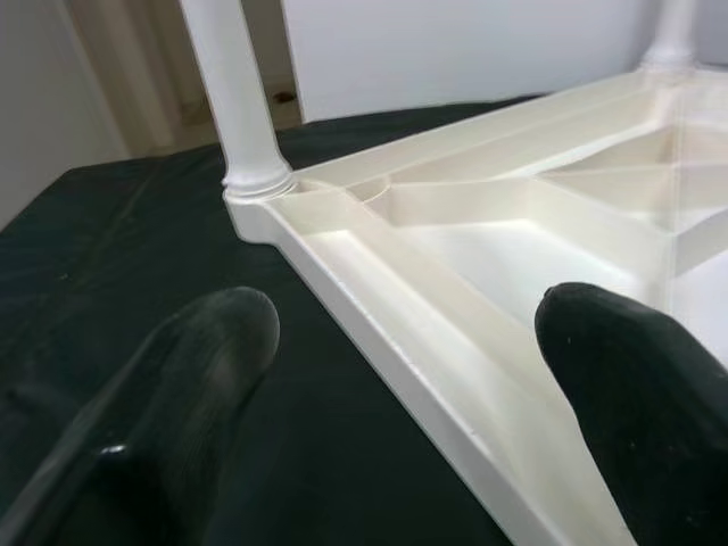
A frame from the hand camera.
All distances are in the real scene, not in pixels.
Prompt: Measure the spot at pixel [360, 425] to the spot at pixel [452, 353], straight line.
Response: approx. 2.1 inches

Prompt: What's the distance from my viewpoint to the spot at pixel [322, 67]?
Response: approx. 19.0 inches

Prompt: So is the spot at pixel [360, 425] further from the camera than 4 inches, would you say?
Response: yes

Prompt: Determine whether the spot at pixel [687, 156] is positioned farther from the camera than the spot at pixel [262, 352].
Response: yes

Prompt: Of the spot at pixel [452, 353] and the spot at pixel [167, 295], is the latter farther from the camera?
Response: yes

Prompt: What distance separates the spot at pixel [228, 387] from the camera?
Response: approx. 2.9 inches

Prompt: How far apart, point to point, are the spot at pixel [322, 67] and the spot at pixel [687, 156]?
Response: approx. 13.5 inches

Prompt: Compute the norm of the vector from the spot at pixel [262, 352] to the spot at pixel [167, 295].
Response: approx. 8.4 inches

